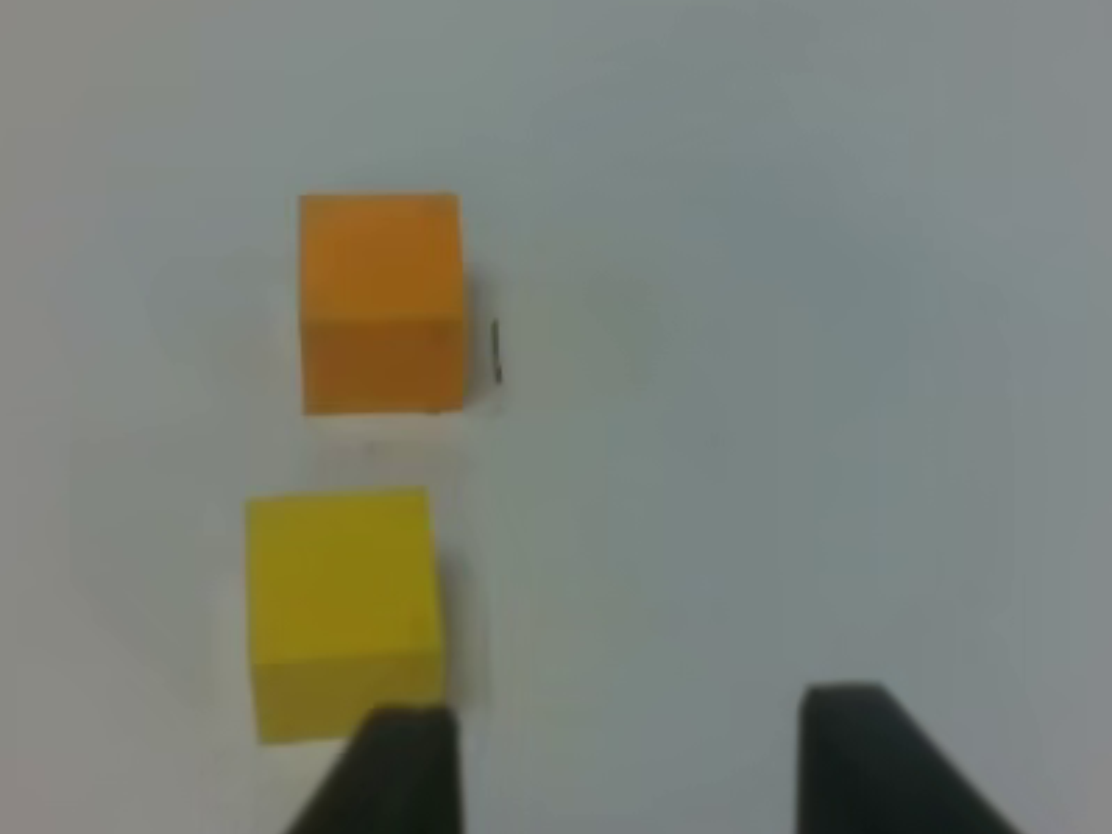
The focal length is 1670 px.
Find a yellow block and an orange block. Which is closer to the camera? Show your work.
Yellow block: pixel (341, 612), depth ~ 34.7 cm
Orange block: pixel (380, 297), depth ~ 39.4 cm
Comparison: 34.7 < 39.4
Answer: yellow block
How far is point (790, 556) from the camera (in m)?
0.404
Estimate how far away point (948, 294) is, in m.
0.461
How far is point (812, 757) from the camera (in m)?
0.107
